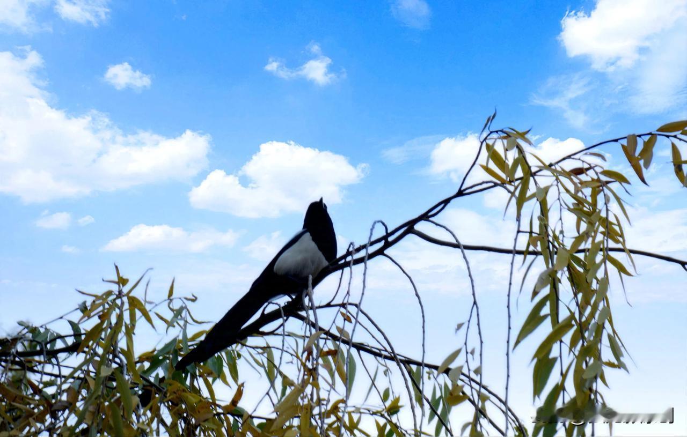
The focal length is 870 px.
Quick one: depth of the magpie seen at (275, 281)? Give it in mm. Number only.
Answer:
1674
